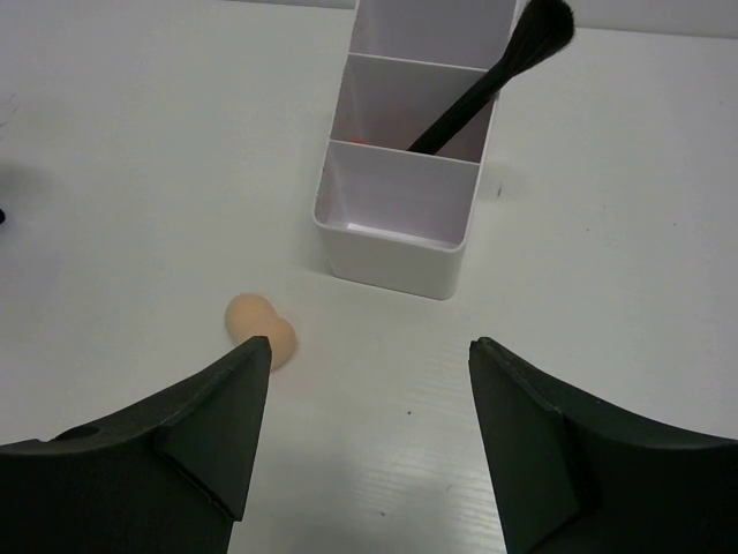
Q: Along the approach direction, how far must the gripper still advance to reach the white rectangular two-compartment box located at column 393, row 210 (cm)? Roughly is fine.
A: Approximately 17 centimeters
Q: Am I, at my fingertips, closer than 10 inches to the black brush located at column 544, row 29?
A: Yes
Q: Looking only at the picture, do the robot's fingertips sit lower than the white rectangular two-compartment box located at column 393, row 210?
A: Yes
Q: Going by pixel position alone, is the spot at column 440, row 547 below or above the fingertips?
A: Below
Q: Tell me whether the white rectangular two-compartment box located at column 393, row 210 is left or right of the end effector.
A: Right
